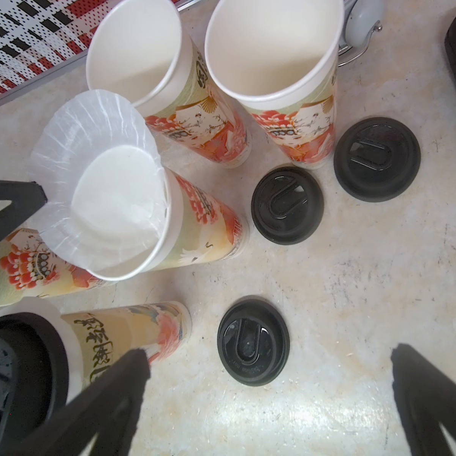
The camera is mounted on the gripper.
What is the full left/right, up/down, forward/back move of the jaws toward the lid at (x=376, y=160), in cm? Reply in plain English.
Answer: 11.6 cm to the right, 2.2 cm up and 21.4 cm forward in the hand's frame.
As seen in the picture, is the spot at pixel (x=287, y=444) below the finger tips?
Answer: Yes.
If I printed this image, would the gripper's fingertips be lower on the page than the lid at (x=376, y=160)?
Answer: Yes.
